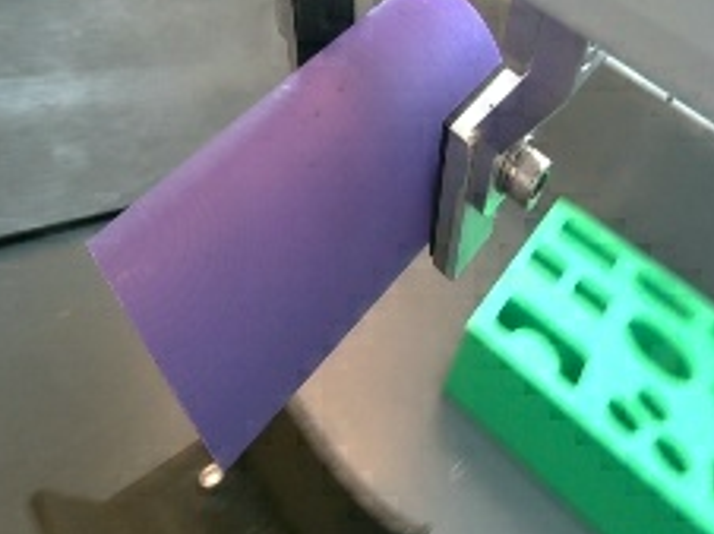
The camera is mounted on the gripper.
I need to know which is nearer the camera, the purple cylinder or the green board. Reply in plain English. The purple cylinder sits closer.
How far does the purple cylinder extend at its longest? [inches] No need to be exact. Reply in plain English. It's about 3 inches long.
